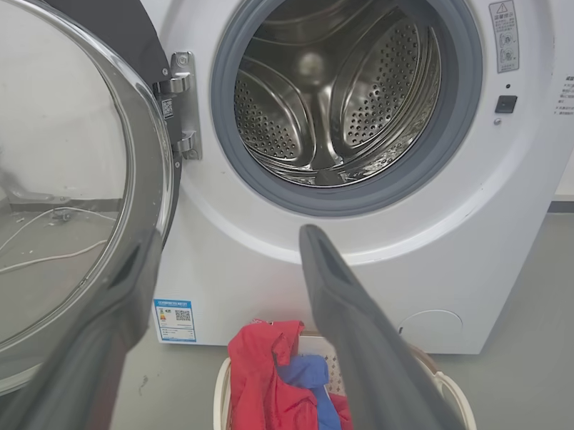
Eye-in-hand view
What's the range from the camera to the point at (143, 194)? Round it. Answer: around 35 cm
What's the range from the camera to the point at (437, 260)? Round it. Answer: around 57 cm
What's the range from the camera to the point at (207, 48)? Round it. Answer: around 43 cm
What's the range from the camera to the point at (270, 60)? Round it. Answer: around 78 cm
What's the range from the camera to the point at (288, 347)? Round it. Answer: around 52 cm
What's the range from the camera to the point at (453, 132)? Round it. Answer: around 49 cm
